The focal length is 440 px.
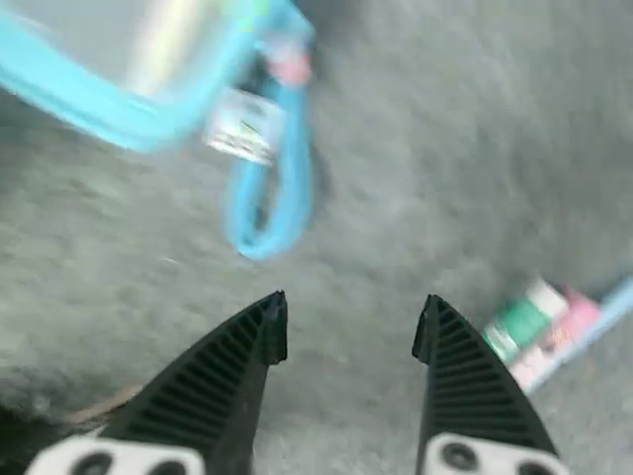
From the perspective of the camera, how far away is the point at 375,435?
0.924ft

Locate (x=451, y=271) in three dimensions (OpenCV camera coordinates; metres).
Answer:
(0.070, 0.019, 0.249)

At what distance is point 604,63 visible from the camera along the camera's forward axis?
221 mm

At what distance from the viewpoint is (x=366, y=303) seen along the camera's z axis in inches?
9.99

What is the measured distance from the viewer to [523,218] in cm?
24.1

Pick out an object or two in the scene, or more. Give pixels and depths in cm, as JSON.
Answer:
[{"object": "glue stick", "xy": [519, 325], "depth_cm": 25.5}]

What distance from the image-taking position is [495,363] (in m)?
0.100

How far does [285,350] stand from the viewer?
131mm

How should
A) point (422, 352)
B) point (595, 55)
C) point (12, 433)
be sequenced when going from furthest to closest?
point (12, 433) > point (595, 55) > point (422, 352)

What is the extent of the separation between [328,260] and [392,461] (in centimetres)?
14.4

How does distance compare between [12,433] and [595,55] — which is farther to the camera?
[12,433]

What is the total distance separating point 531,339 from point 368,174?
5.20 inches

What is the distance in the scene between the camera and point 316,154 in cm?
22.9

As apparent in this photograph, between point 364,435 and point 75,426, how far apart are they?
17.8 cm

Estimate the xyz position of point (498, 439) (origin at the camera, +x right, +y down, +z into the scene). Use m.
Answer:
(0.030, 0.036, 0.079)

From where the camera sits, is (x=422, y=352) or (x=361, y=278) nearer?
(x=422, y=352)

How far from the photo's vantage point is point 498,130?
228mm

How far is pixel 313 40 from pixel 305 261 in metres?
0.112
